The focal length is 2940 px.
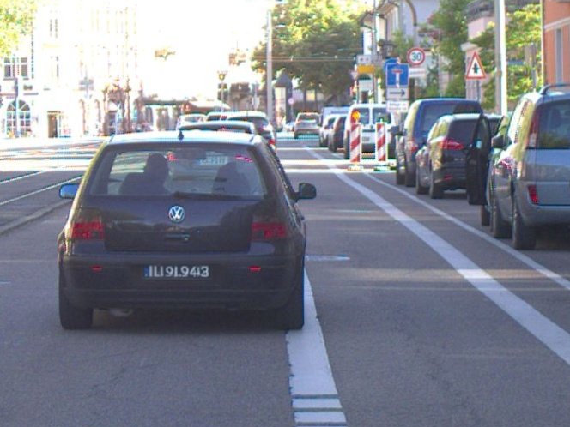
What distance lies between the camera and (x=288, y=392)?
53.0 feet

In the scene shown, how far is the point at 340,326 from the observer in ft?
68.0

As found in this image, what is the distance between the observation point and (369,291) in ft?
81.7

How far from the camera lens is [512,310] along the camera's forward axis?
22658mm

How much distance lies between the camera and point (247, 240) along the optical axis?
19411 millimetres

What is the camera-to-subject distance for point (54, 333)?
66.4ft

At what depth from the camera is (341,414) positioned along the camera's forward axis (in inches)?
589

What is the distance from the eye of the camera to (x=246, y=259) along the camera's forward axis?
63.6 feet

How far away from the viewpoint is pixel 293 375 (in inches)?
673
